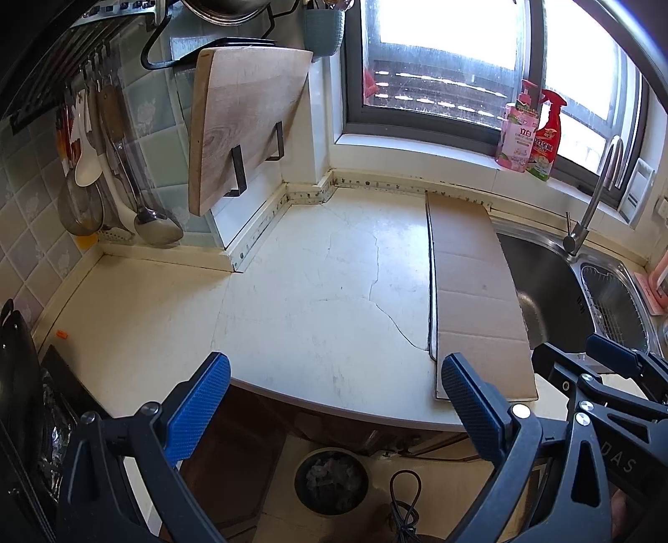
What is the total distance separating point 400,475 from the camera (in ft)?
2.43

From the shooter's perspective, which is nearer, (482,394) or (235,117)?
(482,394)

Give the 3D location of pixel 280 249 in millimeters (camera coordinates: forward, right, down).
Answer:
(477, -99, -64)

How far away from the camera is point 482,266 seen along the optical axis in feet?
1.36

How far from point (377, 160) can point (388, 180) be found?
0.196ft

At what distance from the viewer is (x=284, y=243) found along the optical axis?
19.19 inches

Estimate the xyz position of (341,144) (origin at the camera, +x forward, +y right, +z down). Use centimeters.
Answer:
(57.8, 2.2, -34.6)

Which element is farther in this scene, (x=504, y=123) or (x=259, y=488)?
(x=259, y=488)

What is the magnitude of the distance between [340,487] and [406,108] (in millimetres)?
1178

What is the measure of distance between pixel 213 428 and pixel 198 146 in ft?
1.42

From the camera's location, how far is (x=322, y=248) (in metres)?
0.47

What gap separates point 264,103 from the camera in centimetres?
30.3

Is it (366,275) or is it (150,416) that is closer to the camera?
(150,416)

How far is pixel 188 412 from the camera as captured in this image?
7.2cm

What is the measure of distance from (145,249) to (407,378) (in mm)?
564

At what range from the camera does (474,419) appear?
0.07 meters

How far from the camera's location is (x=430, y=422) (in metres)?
0.26

